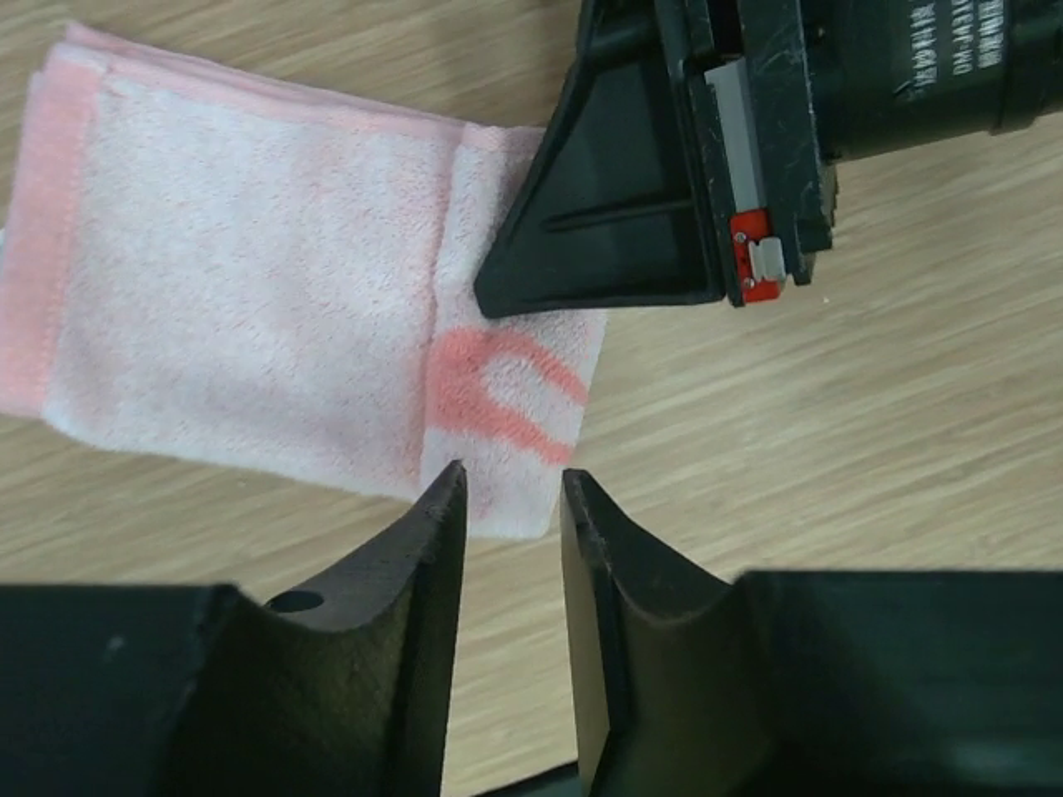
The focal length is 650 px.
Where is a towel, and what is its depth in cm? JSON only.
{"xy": [241, 256], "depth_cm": 20.3}
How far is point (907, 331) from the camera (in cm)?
24.0
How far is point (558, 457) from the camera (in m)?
0.214
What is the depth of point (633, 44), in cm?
14.3
